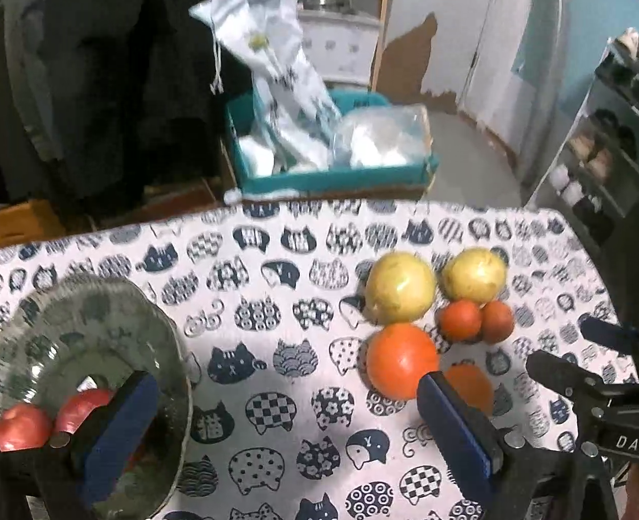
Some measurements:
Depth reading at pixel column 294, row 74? Approximately 50.9 centimeters
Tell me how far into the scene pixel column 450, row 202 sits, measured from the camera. Approximately 109.2 centimeters
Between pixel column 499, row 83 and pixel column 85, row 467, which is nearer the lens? Pixel column 85, row 467
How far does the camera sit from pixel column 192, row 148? Approximately 55.2 centimeters
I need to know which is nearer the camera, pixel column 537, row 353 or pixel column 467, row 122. Pixel column 537, row 353
